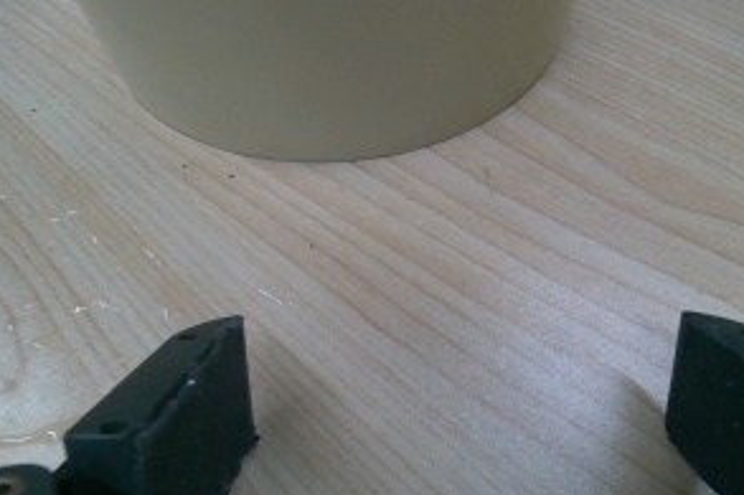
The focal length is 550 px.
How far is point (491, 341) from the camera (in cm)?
11.1
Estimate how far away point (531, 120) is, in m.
0.14
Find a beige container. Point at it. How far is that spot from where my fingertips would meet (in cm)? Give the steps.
Where the fingertips would meet: at (454, 336), depth ~ 11.2 cm
Beige container: at (331, 77), depth ~ 11.3 cm
Forward = object depth - fingertip depth = 11.3 - 11.2 = 0.1 cm
Right of the fingertips ~ -2.5 cm
Down from the fingertips ~ -5.3 cm
Total distance = sqrt(forward**2 + right**2 + down**2) = sqrt(0.1**2 + (-2.5)**2 + (-5.3)**2) = 5.9 cm
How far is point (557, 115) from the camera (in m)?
0.14
